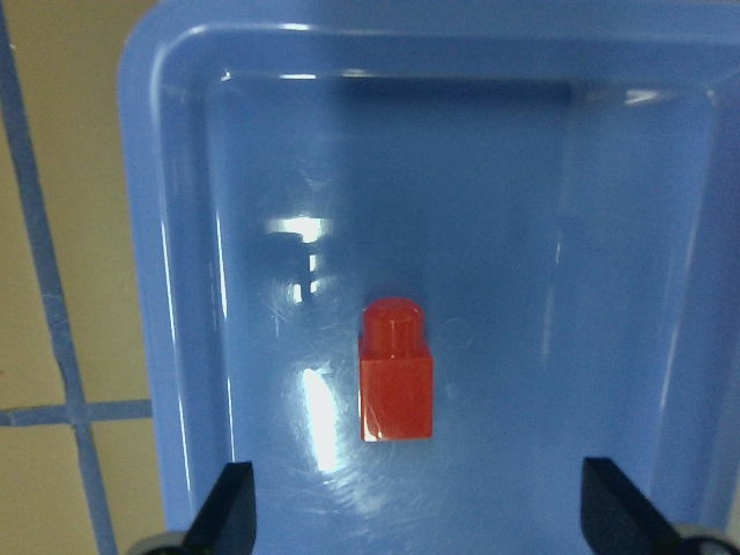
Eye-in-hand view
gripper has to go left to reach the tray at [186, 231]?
Yes
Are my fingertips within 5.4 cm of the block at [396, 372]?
No
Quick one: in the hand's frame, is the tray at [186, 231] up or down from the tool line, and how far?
The gripper should go 7.0 cm up.
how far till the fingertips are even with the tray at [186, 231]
About 7.5 cm along the axis.
